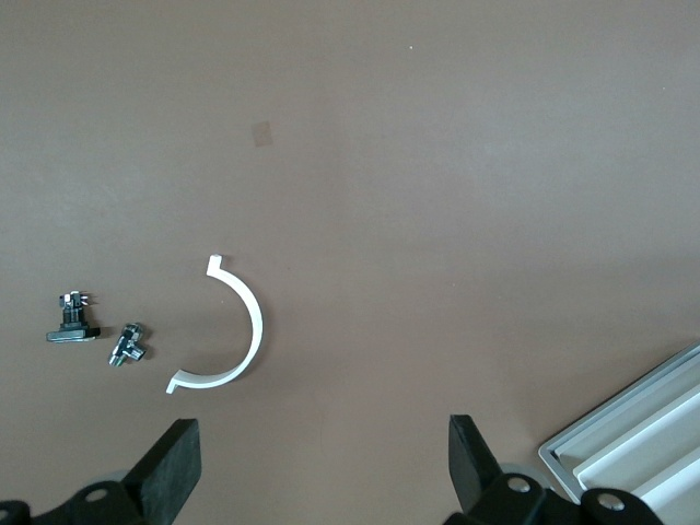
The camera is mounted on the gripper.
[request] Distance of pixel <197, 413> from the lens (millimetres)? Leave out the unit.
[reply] 580
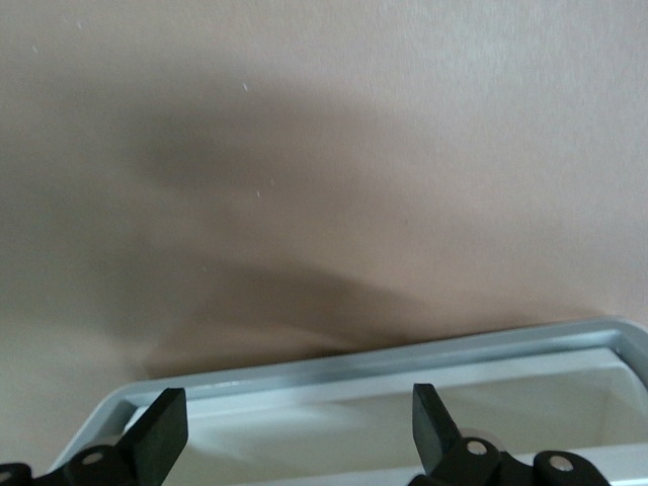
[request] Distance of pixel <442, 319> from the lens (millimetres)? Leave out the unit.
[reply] 202
